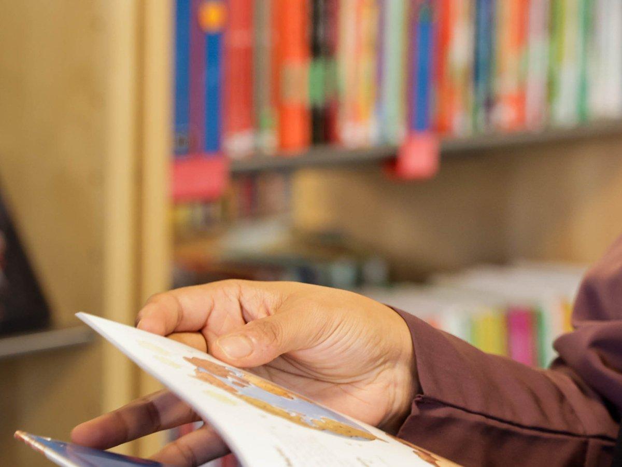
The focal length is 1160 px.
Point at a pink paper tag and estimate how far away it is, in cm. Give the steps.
Location: (199, 178)
Opposite edges: (172, 187), (228, 168)
Apparent size = √((228 - 172)² + (187 - 168)²) = 59 px
True size ≈ 6.4 cm
Depth = focal length × true size / apparent size = 1160 × 6.4 / 59 = 125.8 cm
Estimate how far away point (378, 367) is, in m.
1.009
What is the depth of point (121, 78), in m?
1.190
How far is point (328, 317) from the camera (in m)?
0.942
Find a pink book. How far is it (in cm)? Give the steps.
Location: (521, 335)
Opposite edges: (518, 307), (525, 364)
Apparent size = √((525 - 518)² + (364 - 307)²) = 57 px
True size ≈ 8.2 cm
Depth = focal length × true size / apparent size = 1160 × 8.2 / 57 = 166.9 cm
